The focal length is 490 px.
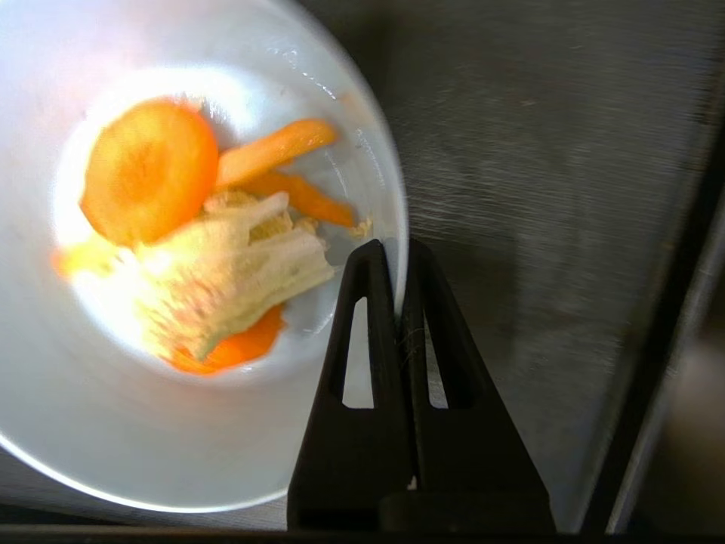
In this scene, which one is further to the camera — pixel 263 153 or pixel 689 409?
pixel 689 409

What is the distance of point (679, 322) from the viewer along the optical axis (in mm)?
156

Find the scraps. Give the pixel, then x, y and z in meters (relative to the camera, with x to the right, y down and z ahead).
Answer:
[196,256], at (-0.047, -0.004, 0.136)

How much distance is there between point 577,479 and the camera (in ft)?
0.546

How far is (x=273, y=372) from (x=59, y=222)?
8.0cm

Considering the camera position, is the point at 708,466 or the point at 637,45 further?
the point at 708,466

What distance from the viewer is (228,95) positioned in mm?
135

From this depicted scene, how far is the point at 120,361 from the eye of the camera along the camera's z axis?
0.151 m

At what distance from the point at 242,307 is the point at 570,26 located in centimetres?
12.2

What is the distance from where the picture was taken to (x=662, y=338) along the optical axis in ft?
0.515

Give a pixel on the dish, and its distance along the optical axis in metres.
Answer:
(17, 316), 0.136 metres

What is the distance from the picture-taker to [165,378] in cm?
15.4

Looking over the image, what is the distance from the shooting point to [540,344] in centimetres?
15.7

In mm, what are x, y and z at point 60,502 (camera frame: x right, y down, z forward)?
(-105, 80, 165)

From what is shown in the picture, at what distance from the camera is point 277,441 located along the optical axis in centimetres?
14.0

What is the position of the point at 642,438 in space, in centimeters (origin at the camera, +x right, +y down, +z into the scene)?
(9.4, 5.6, 16.3)

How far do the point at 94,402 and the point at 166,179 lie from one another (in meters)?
0.071

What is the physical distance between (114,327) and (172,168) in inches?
2.26
